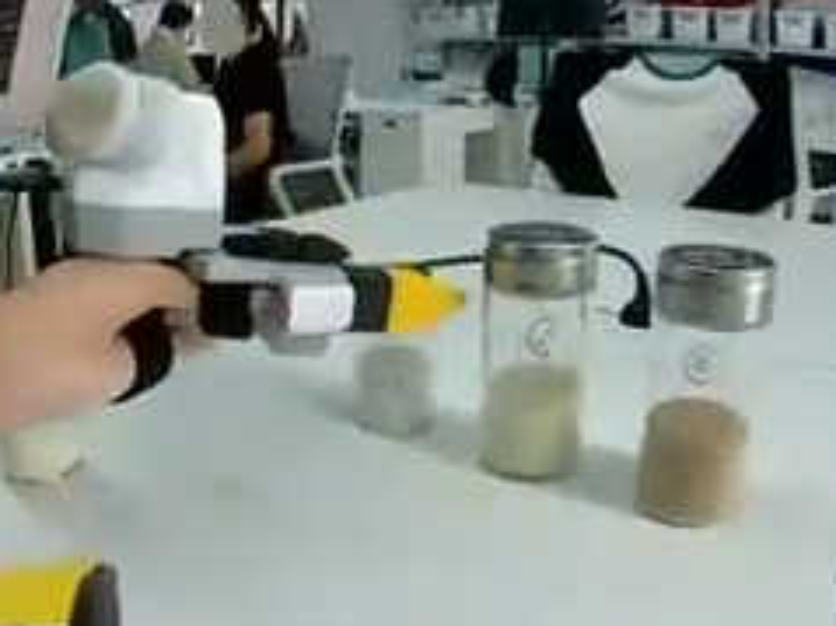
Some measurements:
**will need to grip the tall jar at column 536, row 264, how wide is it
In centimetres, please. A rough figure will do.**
Around 5 centimetres, I'd say.

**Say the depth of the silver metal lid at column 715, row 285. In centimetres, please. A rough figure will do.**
It's roughly 29 centimetres from the lens.

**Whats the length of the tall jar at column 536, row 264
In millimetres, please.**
My estimate is 127 millimetres.

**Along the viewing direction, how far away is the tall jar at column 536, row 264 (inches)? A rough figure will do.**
About 13 inches from the camera.

